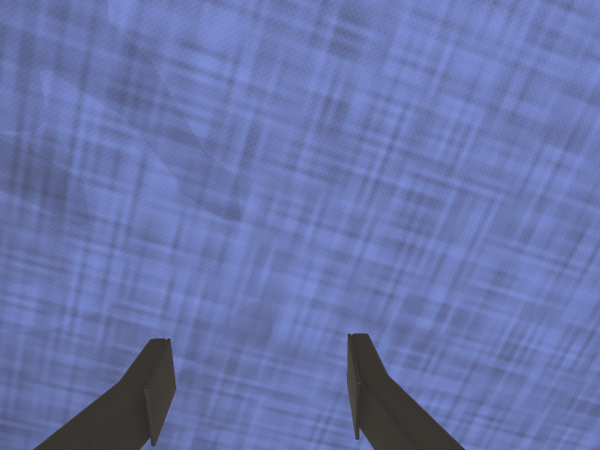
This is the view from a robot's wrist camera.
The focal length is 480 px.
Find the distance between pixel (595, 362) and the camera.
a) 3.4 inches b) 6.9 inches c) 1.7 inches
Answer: b)
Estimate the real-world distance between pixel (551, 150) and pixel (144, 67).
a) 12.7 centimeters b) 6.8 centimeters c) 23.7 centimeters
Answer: a)
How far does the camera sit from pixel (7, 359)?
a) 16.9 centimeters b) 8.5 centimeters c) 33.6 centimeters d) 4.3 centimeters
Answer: a)
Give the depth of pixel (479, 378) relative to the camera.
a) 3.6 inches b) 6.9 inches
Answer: b)
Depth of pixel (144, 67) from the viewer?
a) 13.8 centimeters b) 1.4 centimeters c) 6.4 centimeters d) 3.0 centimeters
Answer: a)
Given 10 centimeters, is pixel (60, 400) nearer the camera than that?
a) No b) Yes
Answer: a)
